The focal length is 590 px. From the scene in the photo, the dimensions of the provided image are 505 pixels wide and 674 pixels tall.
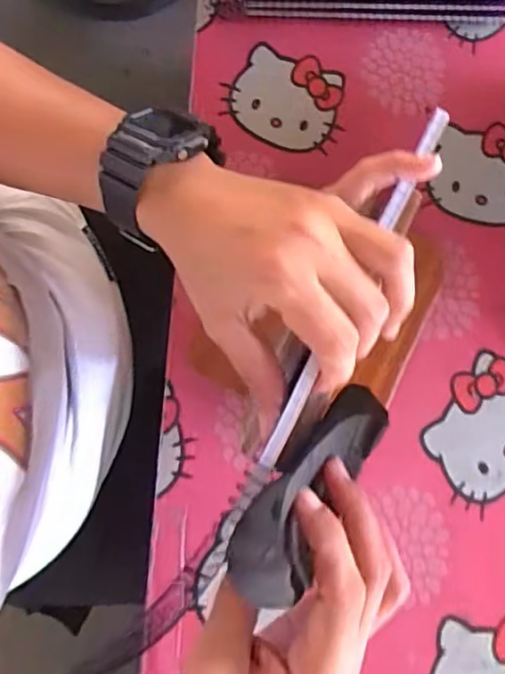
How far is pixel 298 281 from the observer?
0.779 ft

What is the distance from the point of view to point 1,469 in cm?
29.3

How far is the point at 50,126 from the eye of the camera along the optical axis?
304 mm

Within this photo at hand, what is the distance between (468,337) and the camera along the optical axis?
0.40 m

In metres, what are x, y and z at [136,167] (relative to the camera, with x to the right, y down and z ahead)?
(-0.052, -0.081, 0.268)

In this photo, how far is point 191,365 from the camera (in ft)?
1.38

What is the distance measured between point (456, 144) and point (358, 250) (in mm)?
206

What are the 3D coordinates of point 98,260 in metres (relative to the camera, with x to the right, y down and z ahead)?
(-0.110, -0.064, 0.451)

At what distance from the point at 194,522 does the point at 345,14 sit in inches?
14.17

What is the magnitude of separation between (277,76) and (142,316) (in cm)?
24.8

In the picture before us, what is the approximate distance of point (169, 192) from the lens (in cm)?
27.3

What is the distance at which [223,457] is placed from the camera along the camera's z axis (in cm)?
42.7

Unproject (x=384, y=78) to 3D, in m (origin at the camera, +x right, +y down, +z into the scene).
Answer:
(0.098, -0.192, 0.394)

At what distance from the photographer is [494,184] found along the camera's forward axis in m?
0.39

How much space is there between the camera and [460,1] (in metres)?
0.36
